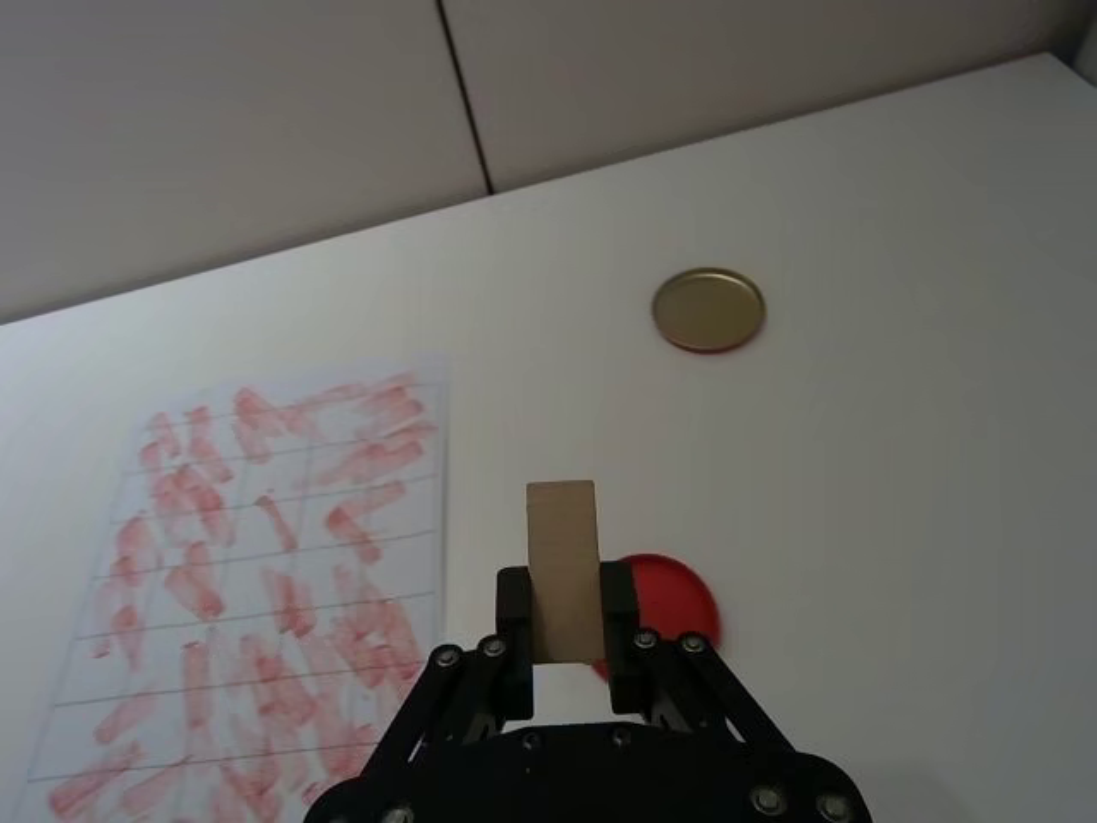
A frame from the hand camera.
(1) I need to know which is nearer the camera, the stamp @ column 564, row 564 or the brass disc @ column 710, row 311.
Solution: The stamp.
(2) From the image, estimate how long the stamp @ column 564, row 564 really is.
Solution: 4.4 centimetres.
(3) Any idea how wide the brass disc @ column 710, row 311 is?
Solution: 6.7 centimetres.
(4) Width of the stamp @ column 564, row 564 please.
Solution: 1.7 centimetres.
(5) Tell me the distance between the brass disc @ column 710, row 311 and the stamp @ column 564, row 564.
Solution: 27.1 centimetres.
